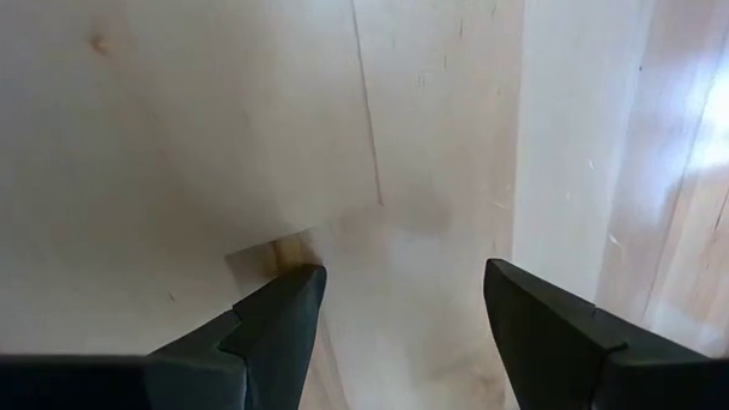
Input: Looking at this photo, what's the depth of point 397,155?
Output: 9.8cm
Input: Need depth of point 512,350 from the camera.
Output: 8.7cm
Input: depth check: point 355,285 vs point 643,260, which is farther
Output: Point 643,260
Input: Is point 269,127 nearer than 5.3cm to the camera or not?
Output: No
